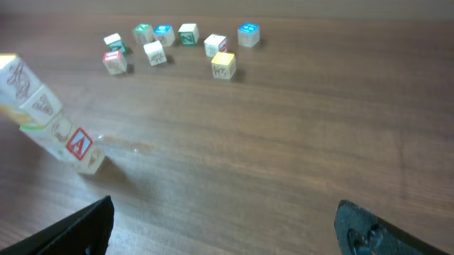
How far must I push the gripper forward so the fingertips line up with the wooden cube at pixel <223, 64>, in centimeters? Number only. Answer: 29.4
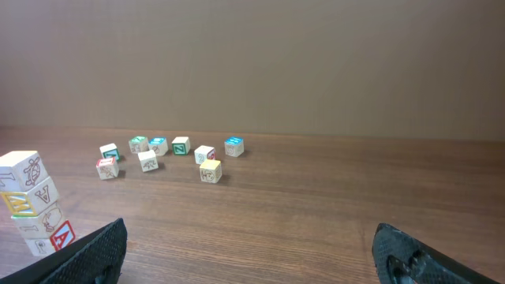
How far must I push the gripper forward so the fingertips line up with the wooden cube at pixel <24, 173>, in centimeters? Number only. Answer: 13.9
